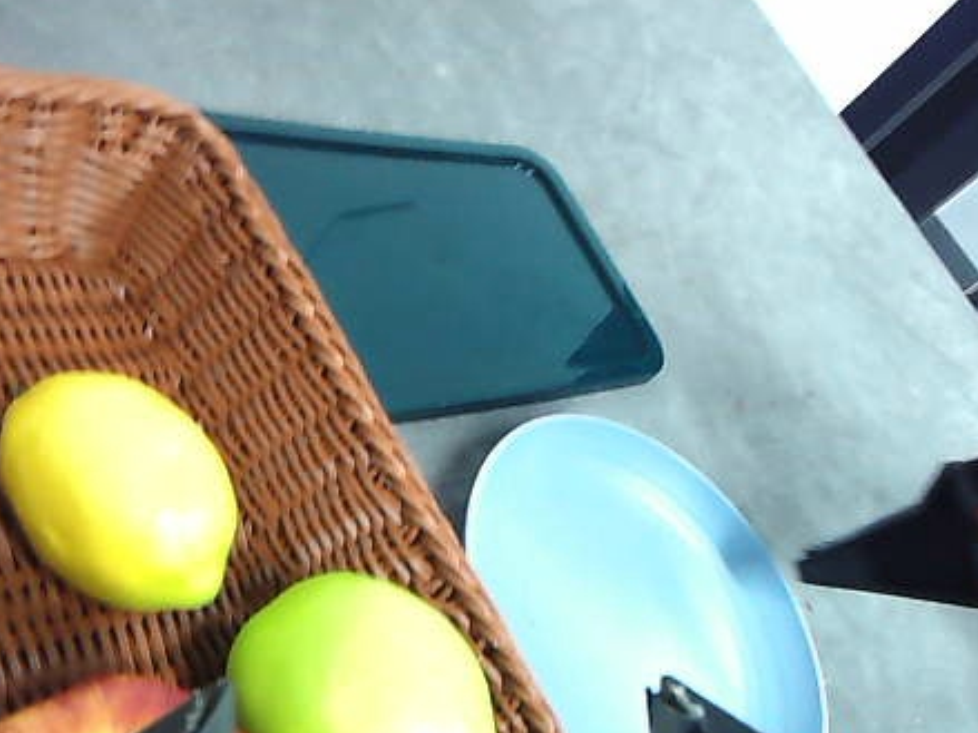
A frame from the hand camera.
Which side of the green apple located at (x=366, y=702) is the midpoint between the lemon located at (x=119, y=486) and the green apple located at (x=366, y=702), left or right? Answer: left
Compared with panning left, does panning the camera right carry less or more chance of the lemon located at (x=119, y=486) blocking the middle of the view? Answer: less
